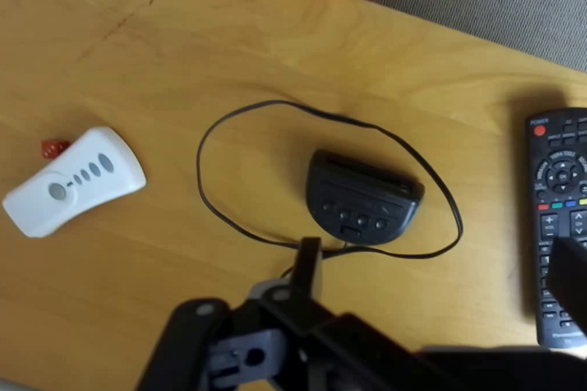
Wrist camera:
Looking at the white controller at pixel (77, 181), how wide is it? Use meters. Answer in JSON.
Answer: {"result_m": 0.051}
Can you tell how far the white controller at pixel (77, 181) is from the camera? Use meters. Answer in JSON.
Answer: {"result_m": 0.369}
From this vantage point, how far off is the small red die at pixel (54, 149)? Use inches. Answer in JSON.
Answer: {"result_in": 14.8}
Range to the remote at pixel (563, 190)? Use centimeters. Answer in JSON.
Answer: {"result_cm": 34.3}
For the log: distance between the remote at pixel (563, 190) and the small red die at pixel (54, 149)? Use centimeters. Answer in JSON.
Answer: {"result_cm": 43.8}
